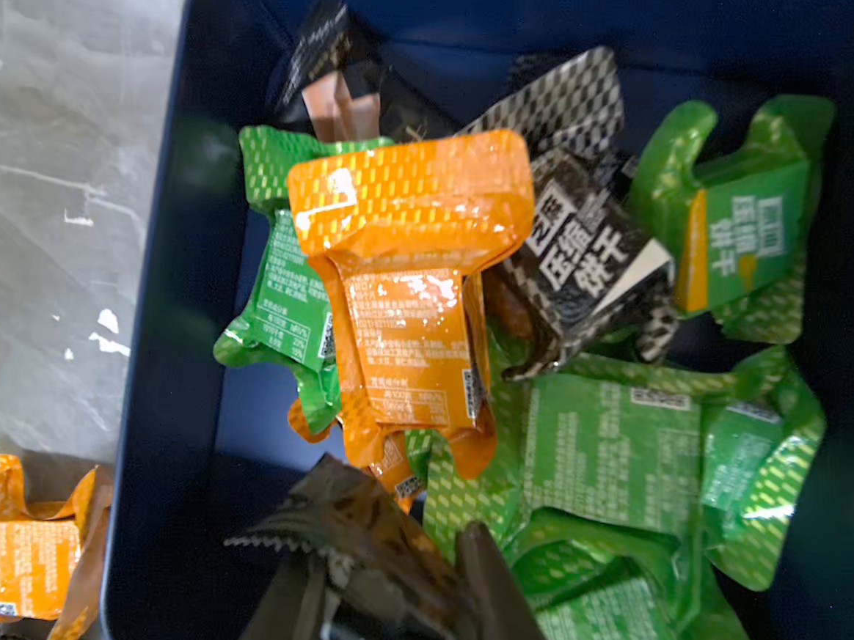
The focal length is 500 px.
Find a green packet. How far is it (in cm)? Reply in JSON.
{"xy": [731, 210], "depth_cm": 12.8}
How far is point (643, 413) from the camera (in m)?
0.128
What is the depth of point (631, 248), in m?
0.121
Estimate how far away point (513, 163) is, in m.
0.116
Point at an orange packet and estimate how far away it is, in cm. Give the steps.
Position in the image: (412, 215)
Endpoints: (404, 145), (449, 440)
Apparent size = sqrt((449 - 404)^2 + (440 - 145)^2) = 298 px
True size ≈ 7.5 cm
Depth = focal length * true size / apparent size = 500 * 7.5 / 298 = 12.6 cm
